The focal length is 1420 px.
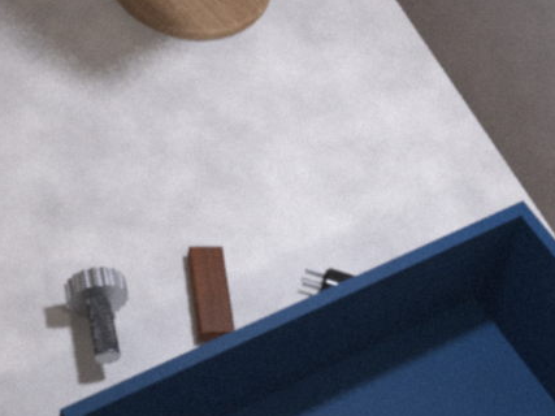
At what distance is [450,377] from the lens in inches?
44.50

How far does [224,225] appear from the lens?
1.18 m

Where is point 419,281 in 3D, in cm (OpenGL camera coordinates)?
(10.7, -5.5, -107.6)

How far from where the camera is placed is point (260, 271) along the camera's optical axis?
45.63 inches

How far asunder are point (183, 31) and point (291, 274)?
263 millimetres

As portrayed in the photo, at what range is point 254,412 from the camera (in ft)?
3.53

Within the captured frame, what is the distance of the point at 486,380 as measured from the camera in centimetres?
113.5

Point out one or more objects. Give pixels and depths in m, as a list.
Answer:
- bolt (99,307): 1.070 m
- block (209,293): 1.119 m

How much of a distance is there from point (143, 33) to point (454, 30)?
1.461ft

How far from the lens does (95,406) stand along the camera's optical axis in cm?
92.2

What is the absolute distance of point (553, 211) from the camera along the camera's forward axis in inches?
59.84

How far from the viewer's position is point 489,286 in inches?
45.53

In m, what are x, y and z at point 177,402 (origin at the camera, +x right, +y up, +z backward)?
(-0.070, -0.136, -0.992)
